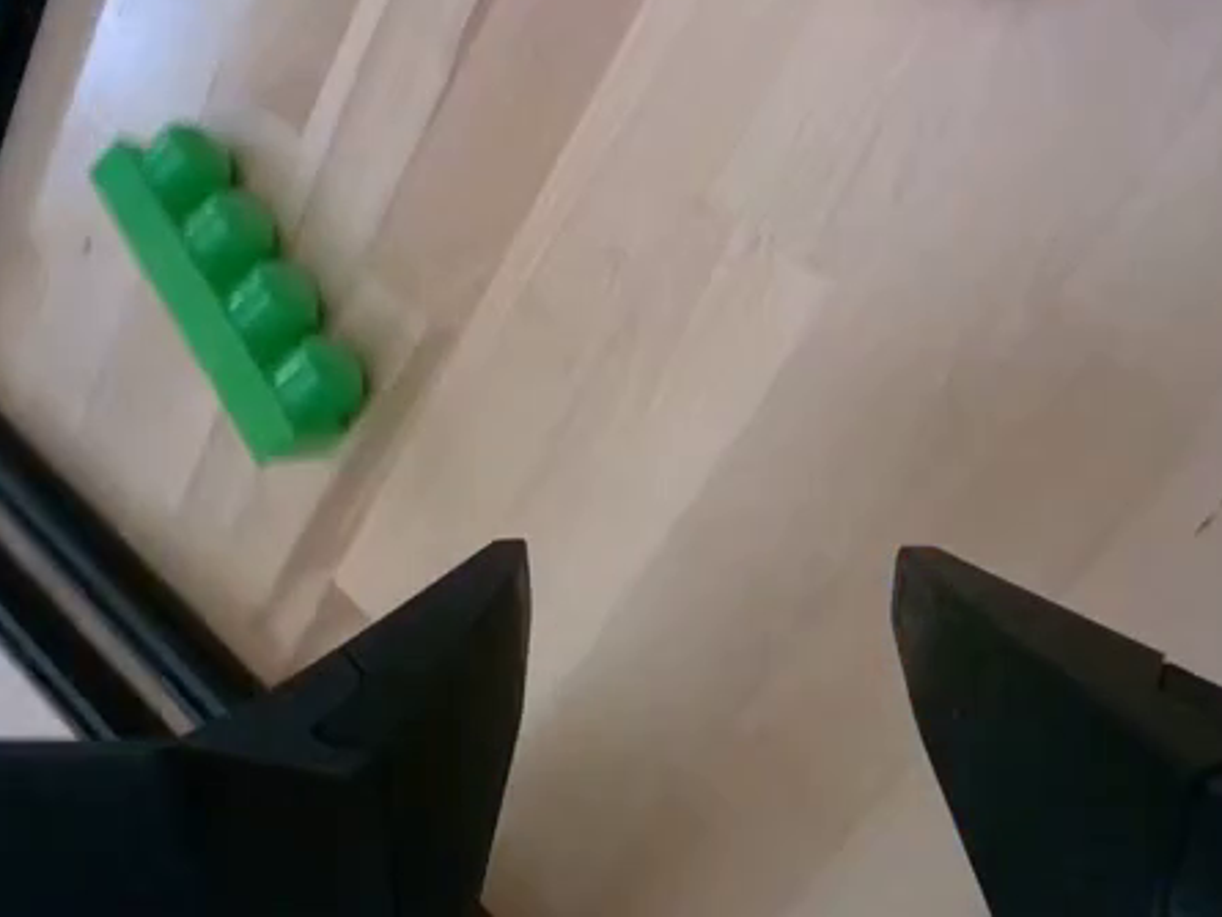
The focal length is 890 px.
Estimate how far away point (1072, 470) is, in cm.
22.9
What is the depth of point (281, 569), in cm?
34.1
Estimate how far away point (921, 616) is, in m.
0.097
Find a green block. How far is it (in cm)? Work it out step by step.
Pixel: (196, 226)
Endpoints: (149, 146), (327, 446)
Size in pixels = sqrt((327 - 149)^2 + (446 - 146)^2) = 349 px
Real size ≈ 12.1 cm
Distance from the camera = focal length * real size / size in pixels = 890 * 12.1 / 349 = 30.9 cm
